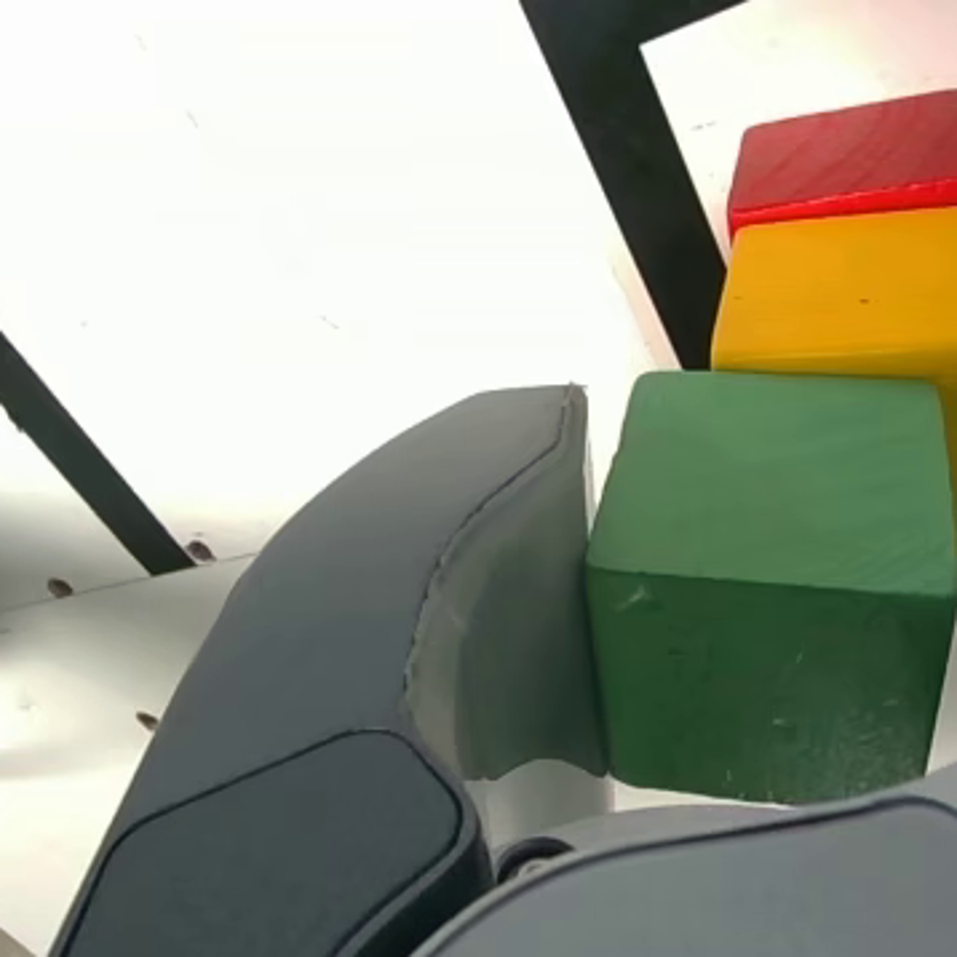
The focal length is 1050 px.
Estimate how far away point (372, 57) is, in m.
0.21
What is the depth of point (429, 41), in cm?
20.4
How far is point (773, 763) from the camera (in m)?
0.12
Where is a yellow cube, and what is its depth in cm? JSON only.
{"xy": [899, 292], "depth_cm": 14.1}
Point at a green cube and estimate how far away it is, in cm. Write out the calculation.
Position in the image: (771, 570)
Opposite edges: (585, 581), (954, 594)
Apparent span = √((954 - 585)² + (594 - 581)²) = 369 px
Real span ≈ 3.6 cm
Distance = focal length · real span / apparent span = 1050 · 3.6 / 369 = 10.2 cm
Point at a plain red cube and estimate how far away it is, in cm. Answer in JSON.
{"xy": [894, 156], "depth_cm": 17.2}
